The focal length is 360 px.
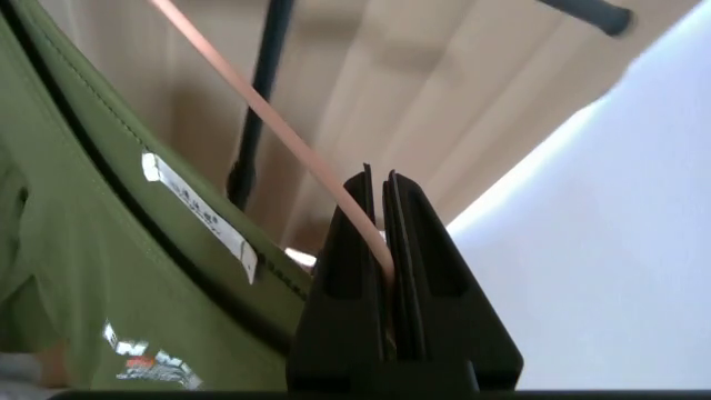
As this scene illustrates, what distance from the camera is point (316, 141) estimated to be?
79.6cm

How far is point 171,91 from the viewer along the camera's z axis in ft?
1.849

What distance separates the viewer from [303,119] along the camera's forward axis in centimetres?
72.5

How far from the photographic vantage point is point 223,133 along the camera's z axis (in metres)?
0.671

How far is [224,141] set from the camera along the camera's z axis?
0.697m

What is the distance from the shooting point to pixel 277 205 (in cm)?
98.5

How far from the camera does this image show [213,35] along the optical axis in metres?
0.503

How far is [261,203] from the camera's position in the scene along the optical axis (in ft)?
3.176
